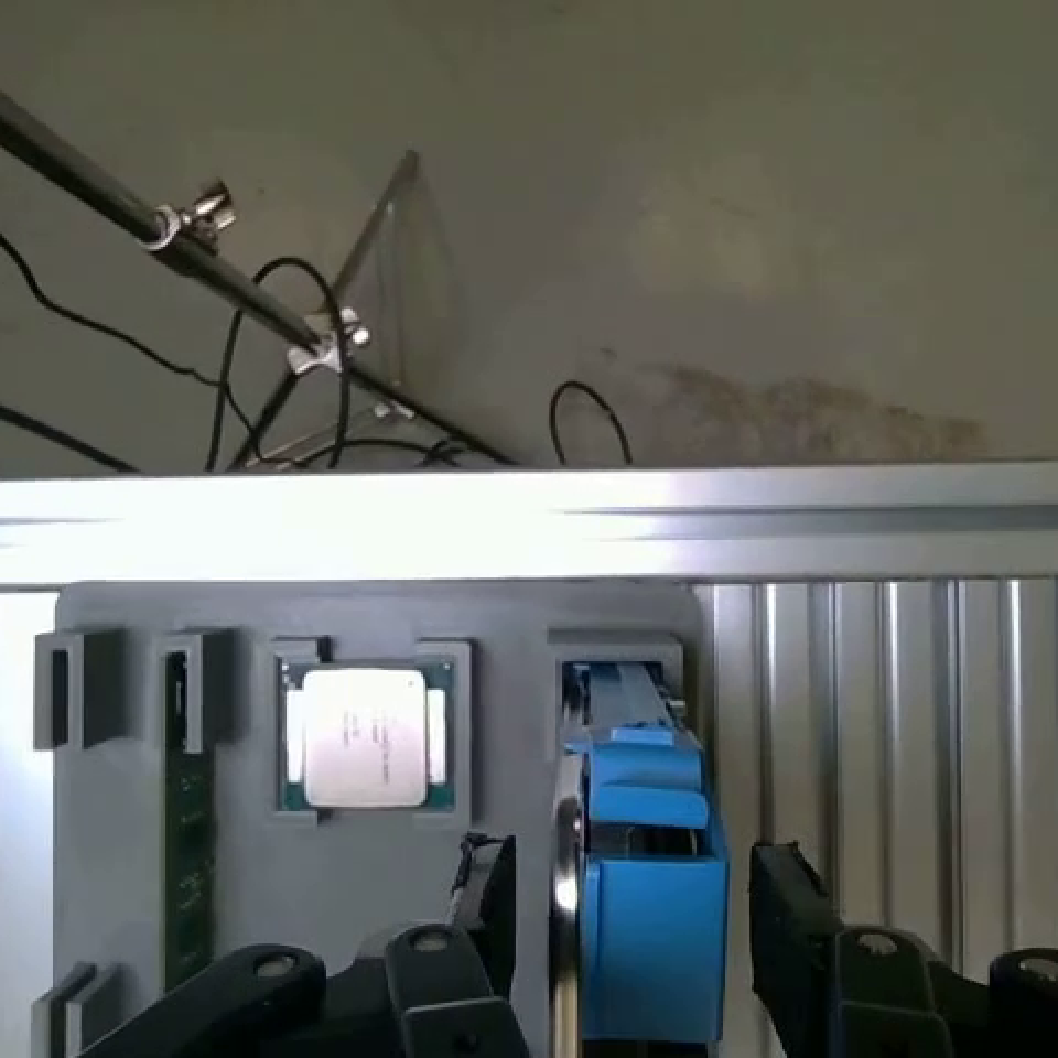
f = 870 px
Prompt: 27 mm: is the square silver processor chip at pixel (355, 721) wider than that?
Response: Yes.

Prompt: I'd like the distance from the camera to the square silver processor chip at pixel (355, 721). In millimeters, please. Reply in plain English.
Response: Looks like 262 mm.

